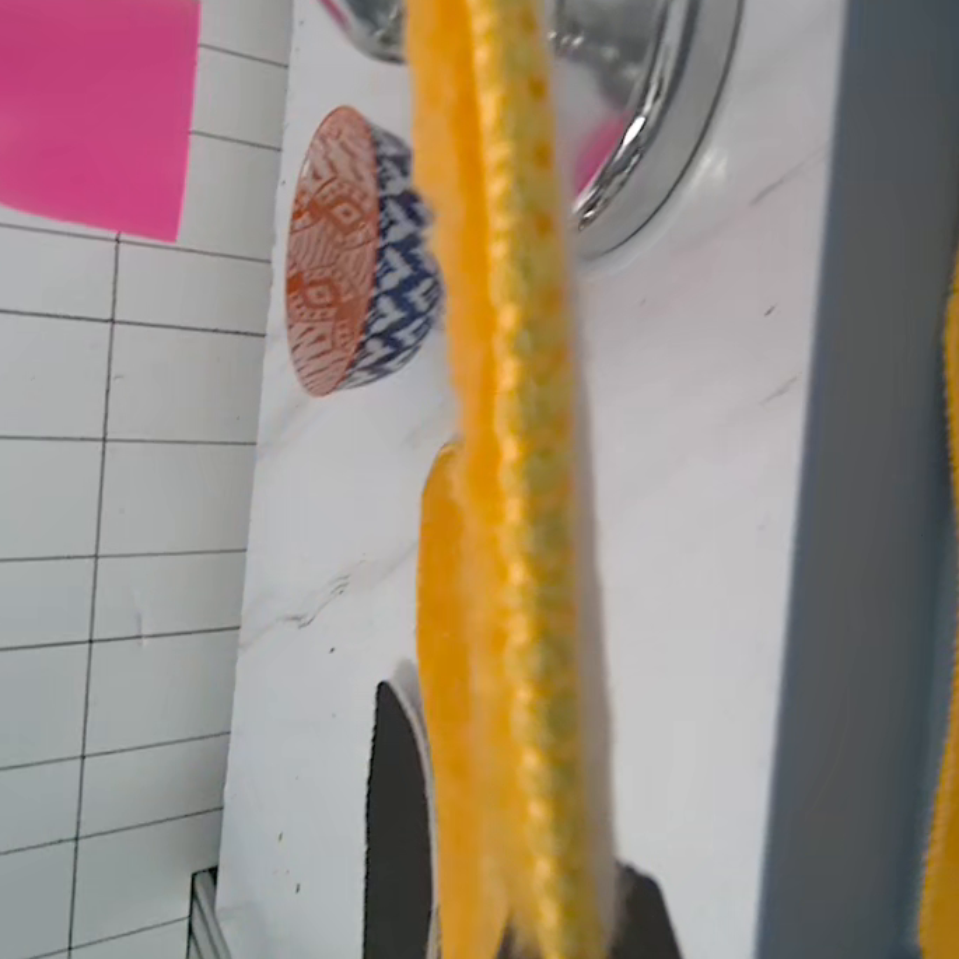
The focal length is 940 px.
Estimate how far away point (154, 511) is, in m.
0.728
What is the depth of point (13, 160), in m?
0.311
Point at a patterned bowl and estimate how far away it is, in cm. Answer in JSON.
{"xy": [375, 265], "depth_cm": 36.4}
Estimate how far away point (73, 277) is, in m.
0.680
